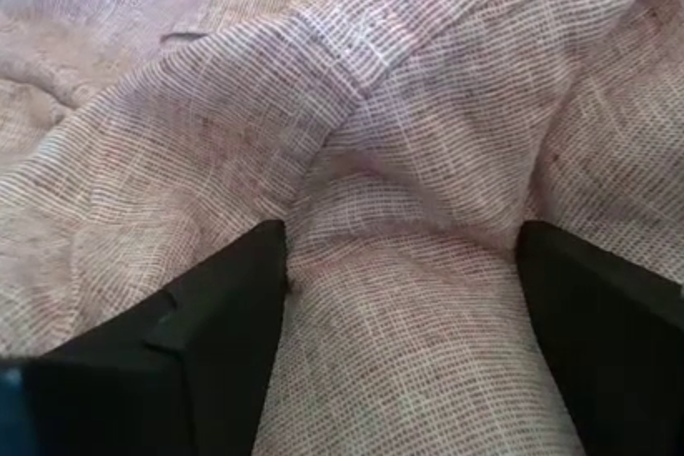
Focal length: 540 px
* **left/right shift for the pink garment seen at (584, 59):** 29 millimeters to the right.
